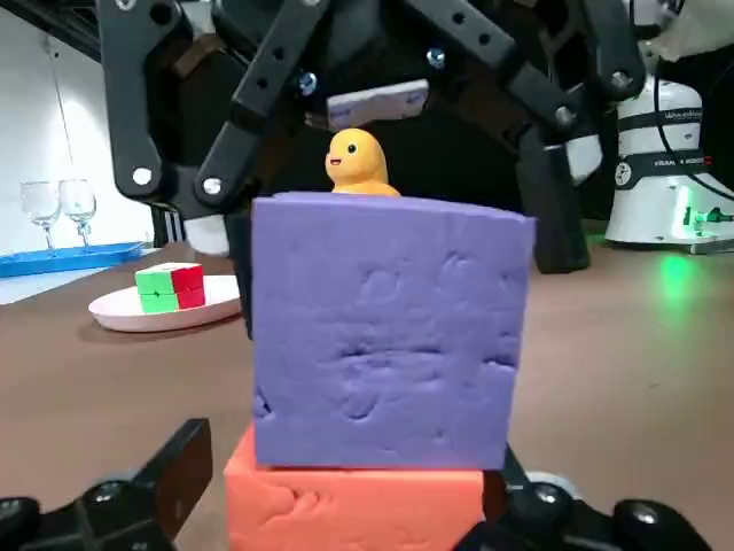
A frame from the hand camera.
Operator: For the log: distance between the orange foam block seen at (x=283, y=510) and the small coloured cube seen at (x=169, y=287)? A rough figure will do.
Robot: 41 cm
